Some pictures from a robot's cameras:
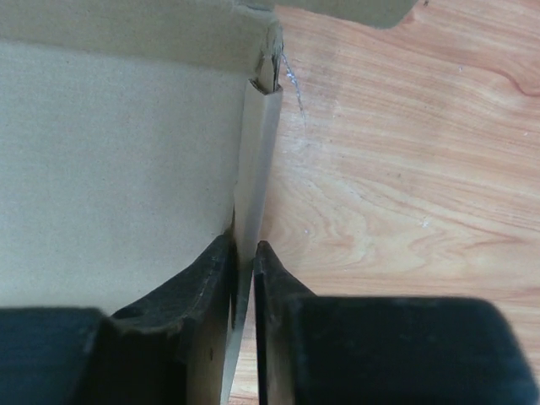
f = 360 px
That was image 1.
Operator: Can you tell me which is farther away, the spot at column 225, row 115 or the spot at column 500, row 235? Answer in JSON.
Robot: {"result": "spot at column 500, row 235"}
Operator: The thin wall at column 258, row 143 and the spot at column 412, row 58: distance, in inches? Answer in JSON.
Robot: {"result_in": 2.5}
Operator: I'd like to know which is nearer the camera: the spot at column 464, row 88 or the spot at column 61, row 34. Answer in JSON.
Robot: {"result": "spot at column 61, row 34"}
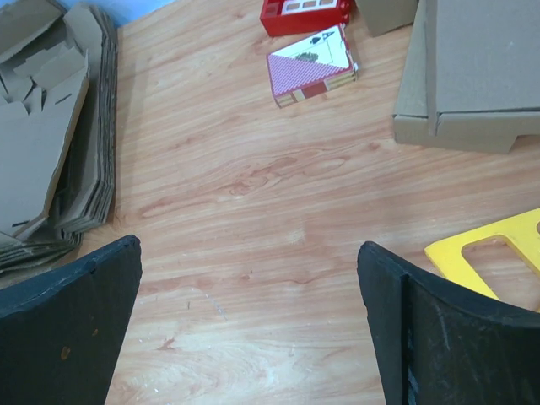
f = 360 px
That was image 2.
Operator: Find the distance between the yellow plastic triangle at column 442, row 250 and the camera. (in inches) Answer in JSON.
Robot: {"result_in": 11.5}
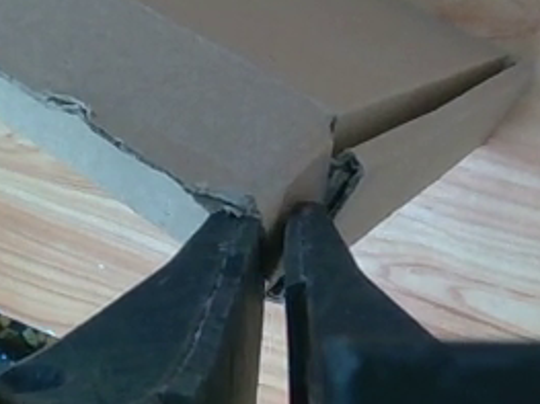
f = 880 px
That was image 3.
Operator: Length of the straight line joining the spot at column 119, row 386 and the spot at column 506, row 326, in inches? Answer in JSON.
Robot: {"result_in": 8.8}
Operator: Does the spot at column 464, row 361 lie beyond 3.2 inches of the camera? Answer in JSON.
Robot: {"result": false}
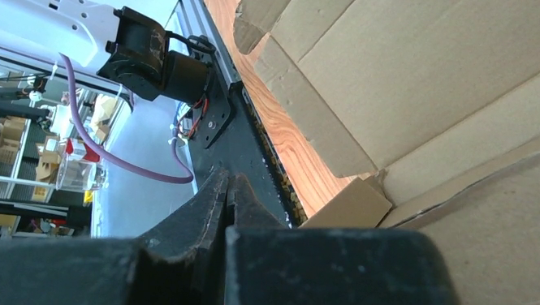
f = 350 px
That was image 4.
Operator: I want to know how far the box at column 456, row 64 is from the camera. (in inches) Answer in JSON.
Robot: {"result_in": 8.2}
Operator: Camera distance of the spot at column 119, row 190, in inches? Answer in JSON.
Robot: {"result_in": 28.4}
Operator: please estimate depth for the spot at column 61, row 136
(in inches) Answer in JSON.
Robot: {"result_in": 49.9}
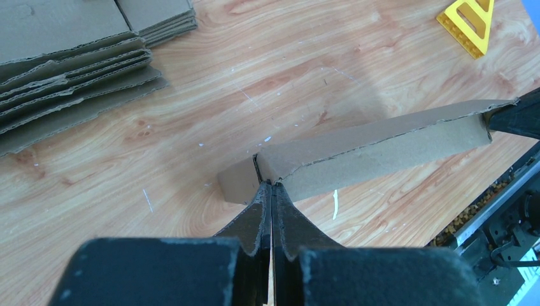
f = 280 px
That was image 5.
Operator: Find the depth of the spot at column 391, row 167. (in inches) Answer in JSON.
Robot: {"result_in": 7.1}
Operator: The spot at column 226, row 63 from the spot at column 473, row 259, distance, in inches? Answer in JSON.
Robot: {"result_in": 16.0}
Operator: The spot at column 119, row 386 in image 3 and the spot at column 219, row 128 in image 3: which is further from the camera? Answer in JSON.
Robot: {"result": "spot at column 219, row 128 in image 3"}
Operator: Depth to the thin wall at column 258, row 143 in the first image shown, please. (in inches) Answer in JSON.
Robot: {"result_in": 5.1}
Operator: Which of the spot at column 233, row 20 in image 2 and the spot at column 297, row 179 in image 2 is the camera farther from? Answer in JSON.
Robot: {"result": "spot at column 233, row 20 in image 2"}
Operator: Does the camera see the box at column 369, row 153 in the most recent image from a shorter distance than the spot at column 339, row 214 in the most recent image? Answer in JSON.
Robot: {"result": true}
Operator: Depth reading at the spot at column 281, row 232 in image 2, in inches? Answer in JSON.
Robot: {"result_in": 14.5}
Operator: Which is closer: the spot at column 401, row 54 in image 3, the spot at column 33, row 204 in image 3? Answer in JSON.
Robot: {"result": "spot at column 401, row 54 in image 3"}
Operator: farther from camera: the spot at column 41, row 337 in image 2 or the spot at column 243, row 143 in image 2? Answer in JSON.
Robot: {"result": "spot at column 243, row 143 in image 2"}
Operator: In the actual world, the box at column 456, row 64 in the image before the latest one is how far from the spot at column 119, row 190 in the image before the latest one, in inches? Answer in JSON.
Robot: {"result_in": 26.9}
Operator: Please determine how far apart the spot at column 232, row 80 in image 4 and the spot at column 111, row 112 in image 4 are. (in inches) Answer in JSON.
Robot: {"result_in": 24.9}
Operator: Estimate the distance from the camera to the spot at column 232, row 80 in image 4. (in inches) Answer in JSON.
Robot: {"result_in": 17.4}
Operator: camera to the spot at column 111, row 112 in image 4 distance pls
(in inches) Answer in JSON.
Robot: {"result_in": 36.9}
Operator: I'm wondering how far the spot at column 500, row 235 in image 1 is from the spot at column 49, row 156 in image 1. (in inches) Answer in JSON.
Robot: {"result_in": 7.6}
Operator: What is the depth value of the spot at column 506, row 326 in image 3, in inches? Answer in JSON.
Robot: {"result_in": 11.0}
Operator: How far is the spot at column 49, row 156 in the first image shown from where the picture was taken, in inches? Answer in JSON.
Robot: {"result_in": 5.1}
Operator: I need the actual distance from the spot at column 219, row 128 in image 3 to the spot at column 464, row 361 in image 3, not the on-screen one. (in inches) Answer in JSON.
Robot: {"result_in": 4.3}
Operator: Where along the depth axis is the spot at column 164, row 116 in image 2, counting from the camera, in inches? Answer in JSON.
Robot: {"result_in": 19.1}
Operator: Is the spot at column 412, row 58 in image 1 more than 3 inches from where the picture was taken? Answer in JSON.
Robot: {"result": true}
